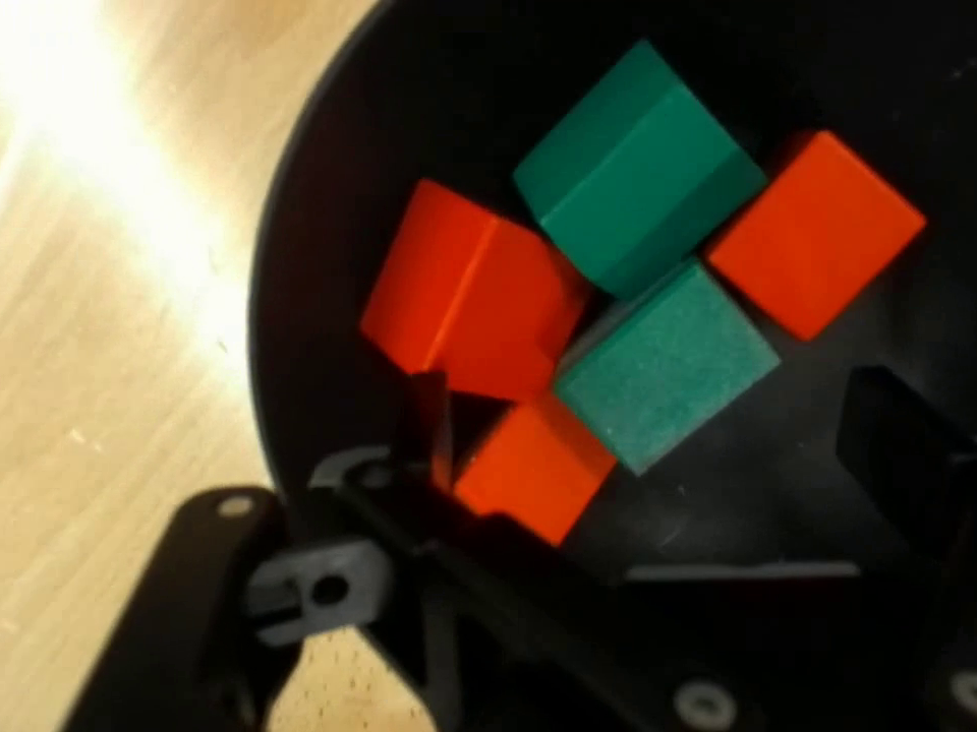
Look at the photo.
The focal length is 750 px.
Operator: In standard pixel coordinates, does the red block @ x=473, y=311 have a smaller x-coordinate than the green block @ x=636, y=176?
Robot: yes
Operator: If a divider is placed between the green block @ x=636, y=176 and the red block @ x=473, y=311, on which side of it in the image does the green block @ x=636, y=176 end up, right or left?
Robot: right
